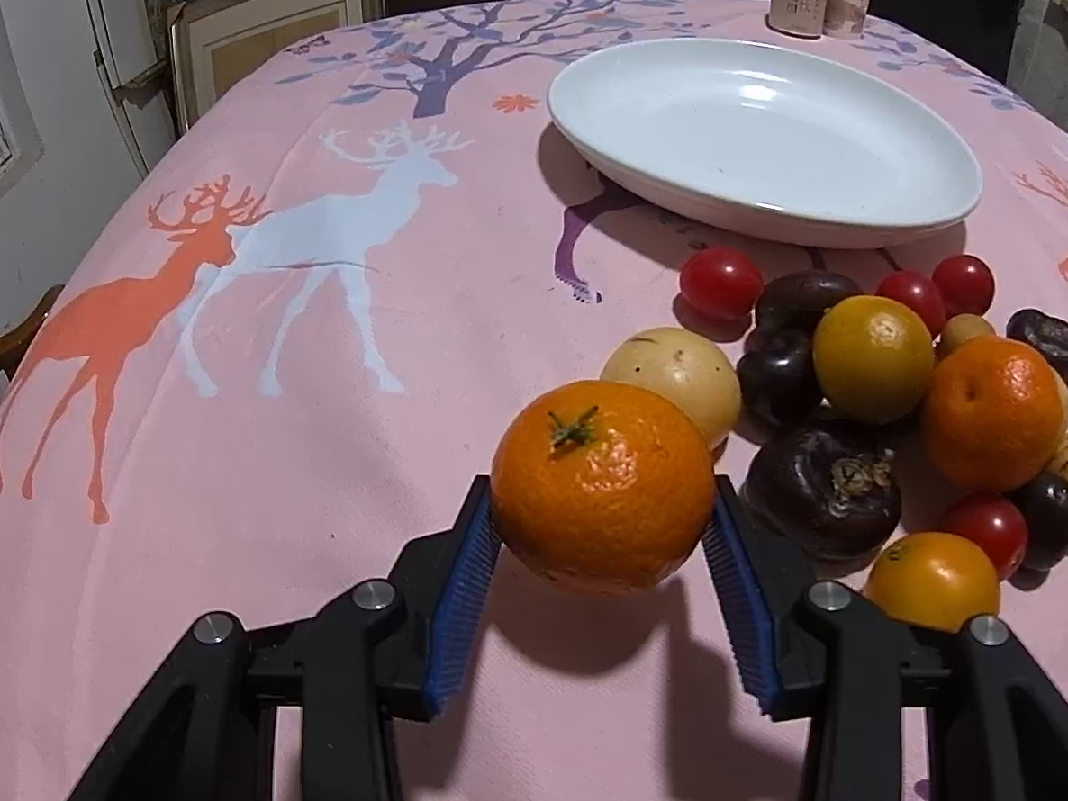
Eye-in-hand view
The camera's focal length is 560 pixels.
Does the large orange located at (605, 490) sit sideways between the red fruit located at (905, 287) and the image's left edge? yes
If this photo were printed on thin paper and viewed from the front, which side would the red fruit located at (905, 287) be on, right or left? right
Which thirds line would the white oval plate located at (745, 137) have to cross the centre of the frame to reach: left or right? left
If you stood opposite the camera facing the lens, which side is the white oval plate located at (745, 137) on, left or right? left
